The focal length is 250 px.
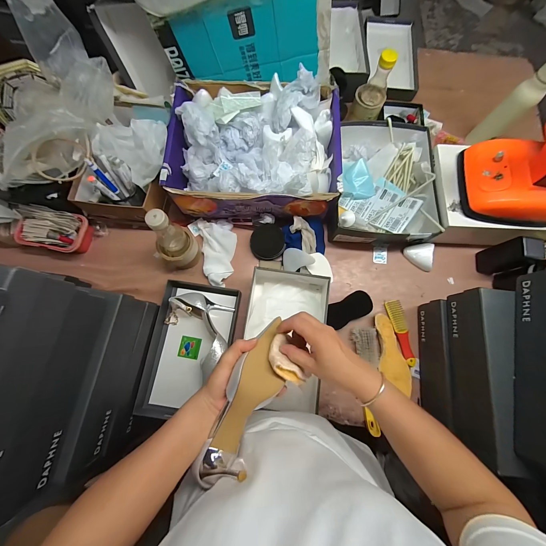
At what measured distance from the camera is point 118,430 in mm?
498

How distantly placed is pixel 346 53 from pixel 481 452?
42.48 inches

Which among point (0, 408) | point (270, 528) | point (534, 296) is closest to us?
point (270, 528)

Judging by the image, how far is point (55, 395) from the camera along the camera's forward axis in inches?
14.10

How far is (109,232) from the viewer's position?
0.668 m

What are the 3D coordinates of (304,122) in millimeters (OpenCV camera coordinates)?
(74, -360, 587)

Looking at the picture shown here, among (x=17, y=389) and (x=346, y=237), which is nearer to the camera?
(x=17, y=389)

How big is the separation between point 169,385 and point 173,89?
2.362 feet

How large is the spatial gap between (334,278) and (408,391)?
0.304m

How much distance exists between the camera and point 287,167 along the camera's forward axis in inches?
23.48

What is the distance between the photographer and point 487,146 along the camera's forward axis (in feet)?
1.795

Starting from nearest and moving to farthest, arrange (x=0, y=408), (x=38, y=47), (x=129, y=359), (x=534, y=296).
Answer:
(x=0, y=408) → (x=534, y=296) → (x=129, y=359) → (x=38, y=47)

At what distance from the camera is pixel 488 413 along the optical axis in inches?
15.96

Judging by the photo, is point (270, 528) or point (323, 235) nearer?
point (270, 528)

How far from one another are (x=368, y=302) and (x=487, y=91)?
2.598ft

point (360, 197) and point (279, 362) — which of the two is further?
point (360, 197)

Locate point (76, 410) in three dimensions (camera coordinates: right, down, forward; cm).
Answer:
(-32.2, 22.5, 40.3)

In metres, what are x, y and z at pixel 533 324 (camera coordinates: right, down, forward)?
(0.427, 0.085, 0.403)

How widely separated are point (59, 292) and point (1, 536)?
0.306 metres

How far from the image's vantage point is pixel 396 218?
2.066 ft

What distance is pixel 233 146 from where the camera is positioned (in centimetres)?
61.9

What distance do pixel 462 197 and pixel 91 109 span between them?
86.5 cm

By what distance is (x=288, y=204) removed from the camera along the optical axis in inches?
23.36
